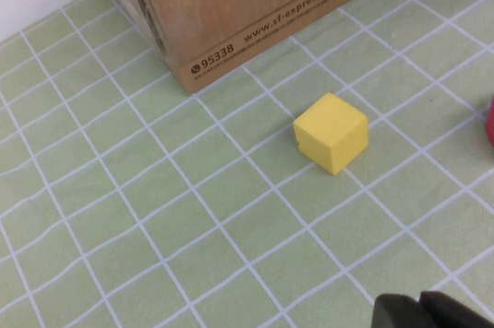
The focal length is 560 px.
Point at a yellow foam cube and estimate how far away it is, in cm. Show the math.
Position in the image: (330, 133)
Opposite edges: (308, 156), (356, 108)
Span in the image = √((356 - 308)² + (156 - 108)²) = 68 px
True span ≈ 4.8 cm
Distance = focal length × true span / span in the image = 560 × 4.8 / 68 = 39.5 cm
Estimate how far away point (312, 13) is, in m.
0.474
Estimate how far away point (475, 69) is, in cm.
42.0
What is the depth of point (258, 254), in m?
0.386
